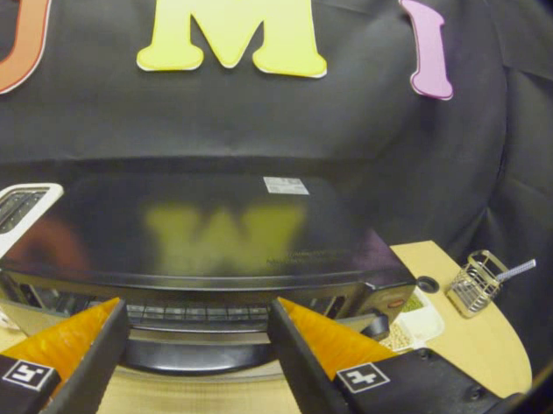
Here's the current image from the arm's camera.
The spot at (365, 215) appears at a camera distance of 63 centimeters.
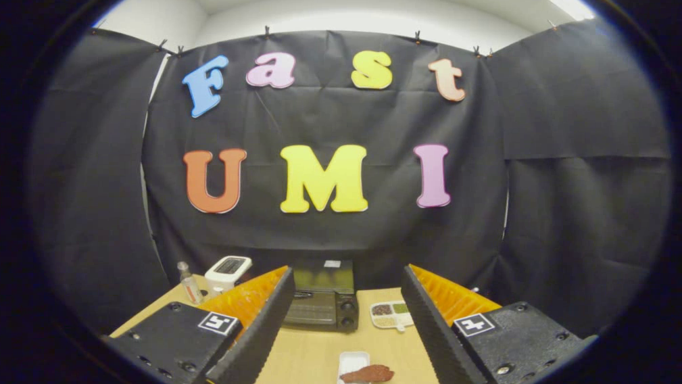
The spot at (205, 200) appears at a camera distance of 79 centimeters.
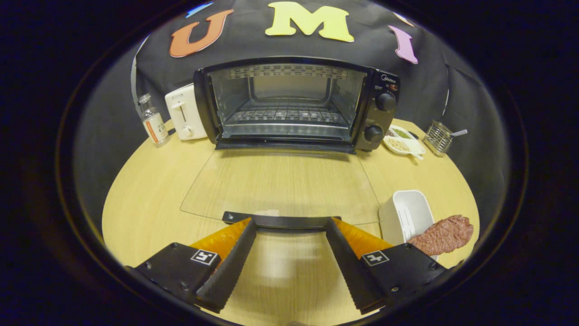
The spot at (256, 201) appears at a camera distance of 19 centimeters.
